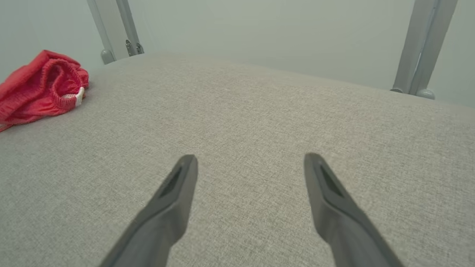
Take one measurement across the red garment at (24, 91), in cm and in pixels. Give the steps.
Actual span ≈ 7.4 cm
Edges: (11, 73), (44, 118)
Span in the image = √((44 − 11)² + (118 − 73)²) = 56 px
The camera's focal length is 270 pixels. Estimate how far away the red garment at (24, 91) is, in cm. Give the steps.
Distance = focal length × actual span ÷ span in the image = 270 × 7.4 ÷ 56 = 35.7 cm
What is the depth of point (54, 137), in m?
0.330
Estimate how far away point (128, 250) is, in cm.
6.7
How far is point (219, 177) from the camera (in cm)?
24.1
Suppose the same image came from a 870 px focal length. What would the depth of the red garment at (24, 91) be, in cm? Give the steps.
Distance = focal length × actual span ÷ span in the image = 870 × 7.4 ÷ 56 = 115.0 cm
